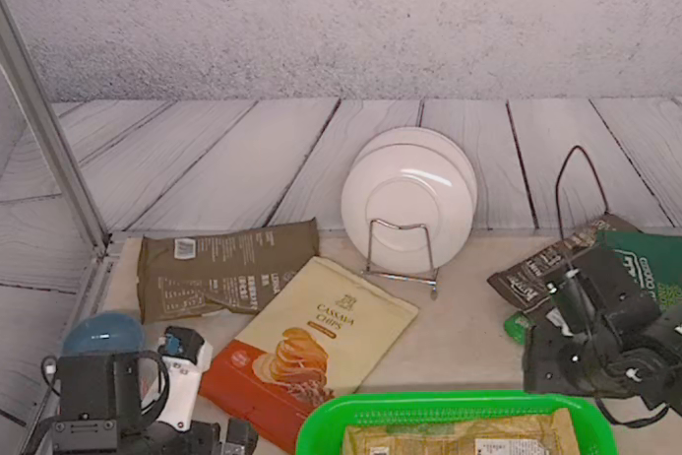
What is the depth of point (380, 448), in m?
0.904
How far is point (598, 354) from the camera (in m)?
0.626
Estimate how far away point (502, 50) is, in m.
1.019
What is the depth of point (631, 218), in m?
1.248
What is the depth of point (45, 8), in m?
0.968
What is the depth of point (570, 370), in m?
0.683
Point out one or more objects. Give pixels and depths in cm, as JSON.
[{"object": "wire plate stand", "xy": [433, 280], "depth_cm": 114.4}, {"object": "cassava chips bag", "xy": [323, 332], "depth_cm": 107.9}, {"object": "olive brown Lerna bag", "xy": [227, 271], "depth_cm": 117.1}, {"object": "white plate", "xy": [408, 201], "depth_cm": 108.7}, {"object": "blue bowl", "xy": [96, 333], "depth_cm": 106.5}]
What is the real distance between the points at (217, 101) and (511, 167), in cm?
45.4
